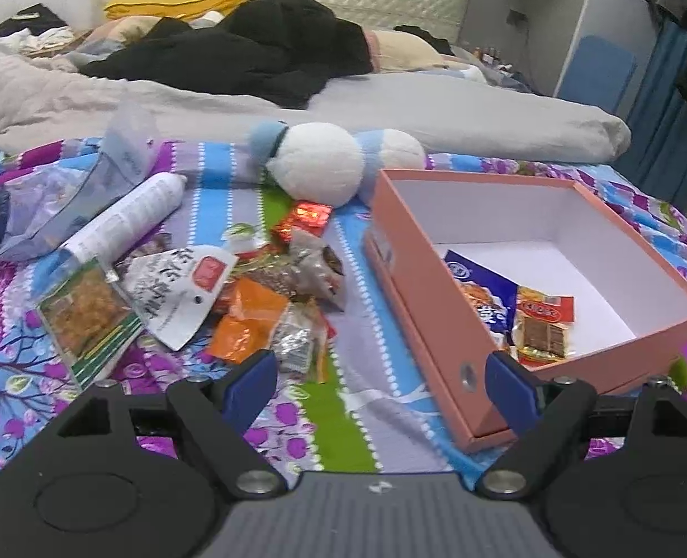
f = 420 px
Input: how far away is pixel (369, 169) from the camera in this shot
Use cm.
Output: ~60.1 cm
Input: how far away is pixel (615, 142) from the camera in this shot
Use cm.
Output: ~105.8 cm
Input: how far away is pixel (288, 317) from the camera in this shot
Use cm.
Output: ~40.7 cm
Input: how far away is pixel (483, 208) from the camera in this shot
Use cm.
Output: ~56.5 cm
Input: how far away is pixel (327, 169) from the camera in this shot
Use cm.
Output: ~57.2 cm
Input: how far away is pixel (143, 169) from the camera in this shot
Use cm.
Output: ~52.8 cm
